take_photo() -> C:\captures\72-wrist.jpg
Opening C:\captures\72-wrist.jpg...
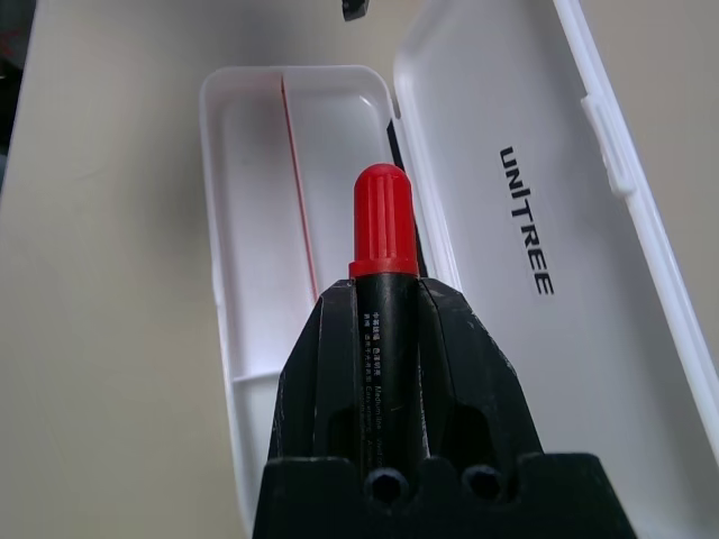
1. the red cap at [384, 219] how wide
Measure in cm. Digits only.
1.7
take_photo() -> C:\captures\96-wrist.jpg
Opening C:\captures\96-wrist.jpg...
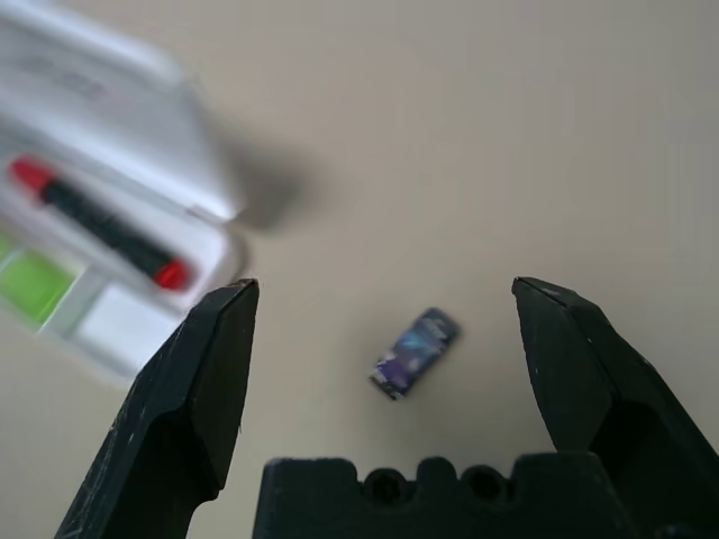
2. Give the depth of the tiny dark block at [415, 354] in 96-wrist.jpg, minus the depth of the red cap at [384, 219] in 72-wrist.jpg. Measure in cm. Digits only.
6.3
